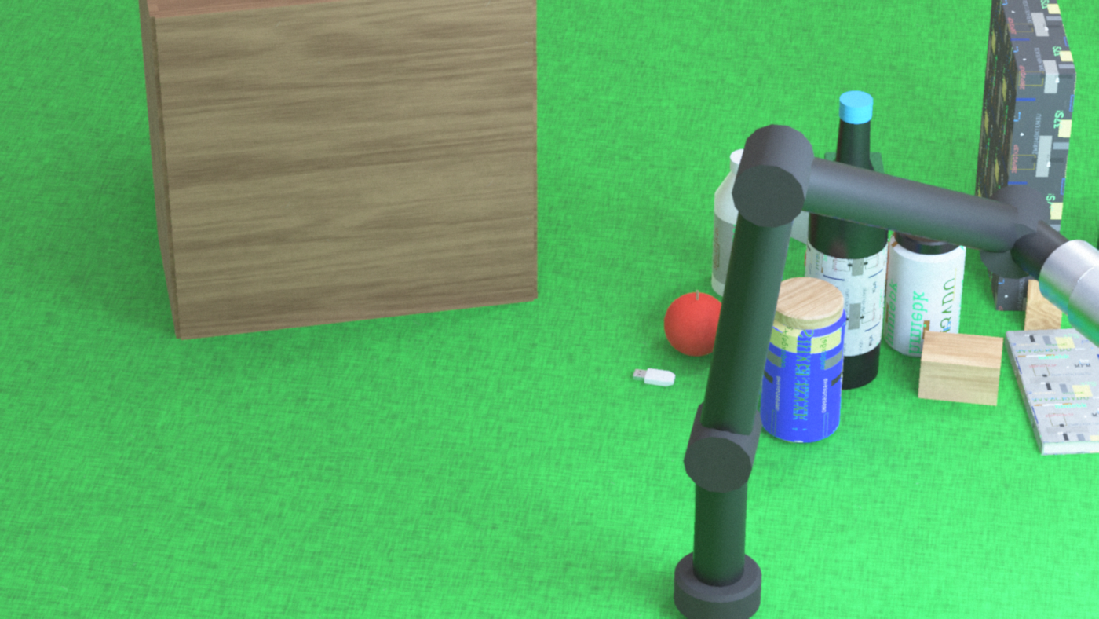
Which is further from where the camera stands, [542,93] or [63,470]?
[542,93]

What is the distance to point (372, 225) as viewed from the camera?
10.117ft

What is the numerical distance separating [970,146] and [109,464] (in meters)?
1.034

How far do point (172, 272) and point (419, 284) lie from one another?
0.245m

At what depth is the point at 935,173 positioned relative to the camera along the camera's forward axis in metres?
3.371

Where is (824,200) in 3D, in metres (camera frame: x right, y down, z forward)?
(0.221, -0.087, 2.548)

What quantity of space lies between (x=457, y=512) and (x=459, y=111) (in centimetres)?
40.2

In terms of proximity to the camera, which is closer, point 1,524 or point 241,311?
point 1,524

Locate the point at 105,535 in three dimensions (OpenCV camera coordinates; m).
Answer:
(-0.401, 0.204, 2.859)

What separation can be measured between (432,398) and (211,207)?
0.280 metres

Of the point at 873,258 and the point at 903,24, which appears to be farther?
the point at 903,24

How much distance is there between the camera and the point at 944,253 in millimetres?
3019

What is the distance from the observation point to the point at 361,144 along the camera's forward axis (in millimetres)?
3031

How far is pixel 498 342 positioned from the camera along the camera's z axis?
3.110 meters

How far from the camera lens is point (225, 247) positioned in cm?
306.5

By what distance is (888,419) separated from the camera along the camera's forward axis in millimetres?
3004

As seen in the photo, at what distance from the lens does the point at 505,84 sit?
302.5 centimetres
